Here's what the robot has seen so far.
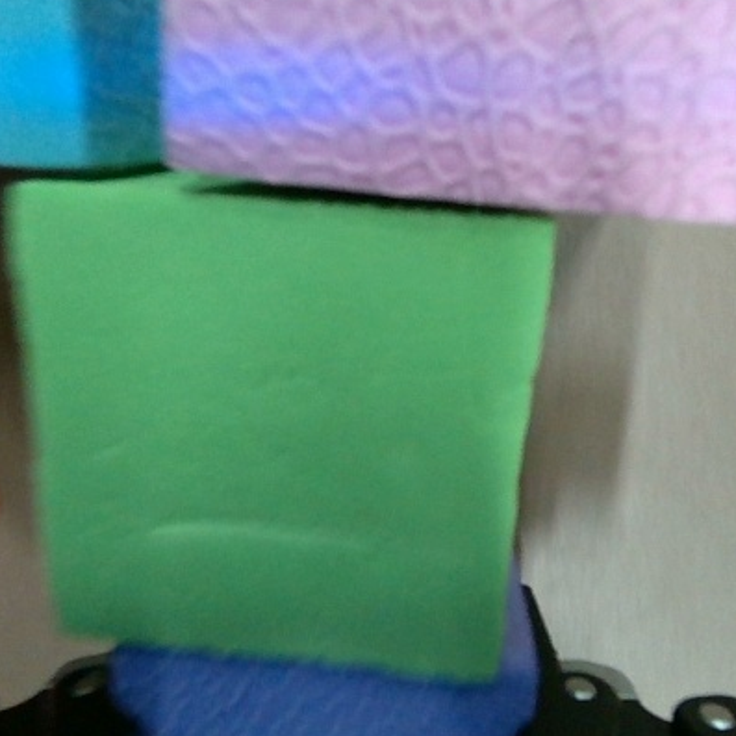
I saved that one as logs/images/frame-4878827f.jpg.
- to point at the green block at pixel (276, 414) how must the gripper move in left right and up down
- 4 mm to the left / 64 mm up
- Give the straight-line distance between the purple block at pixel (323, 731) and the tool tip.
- 75 mm
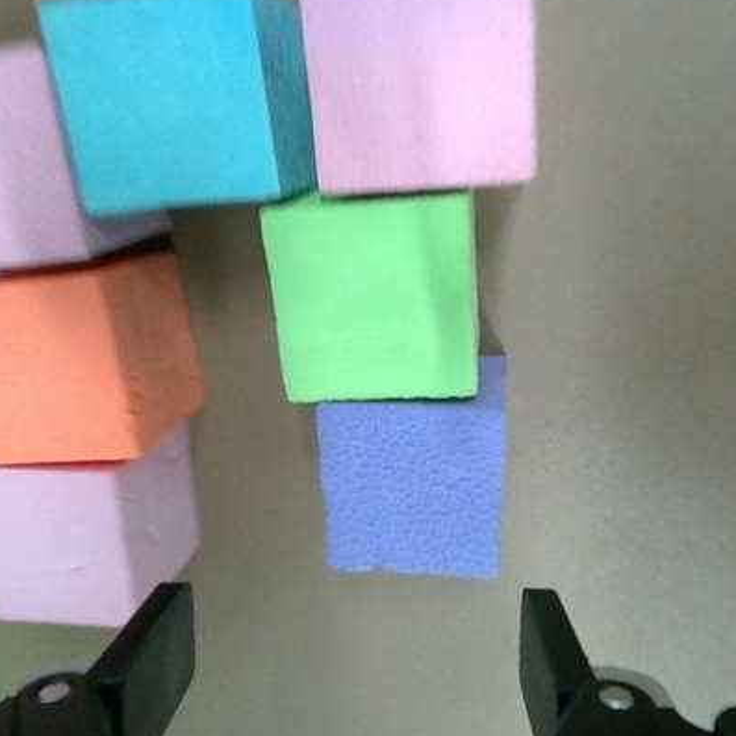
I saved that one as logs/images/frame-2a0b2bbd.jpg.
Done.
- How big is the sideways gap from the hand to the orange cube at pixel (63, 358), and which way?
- 95 mm to the left
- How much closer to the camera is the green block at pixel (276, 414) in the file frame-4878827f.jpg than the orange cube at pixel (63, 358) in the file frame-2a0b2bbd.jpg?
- 141 mm
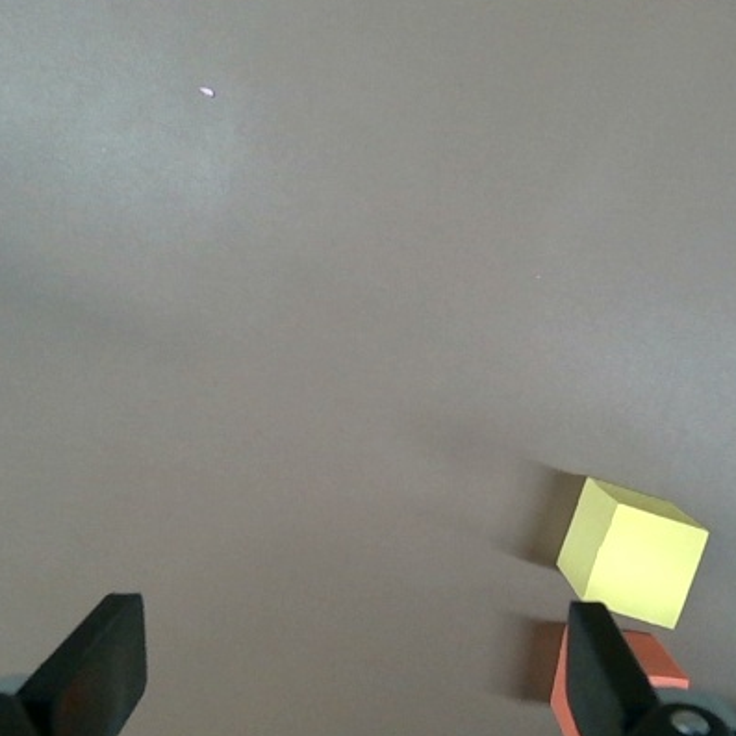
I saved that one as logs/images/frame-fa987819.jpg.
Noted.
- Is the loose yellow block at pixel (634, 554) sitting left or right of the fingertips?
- Right
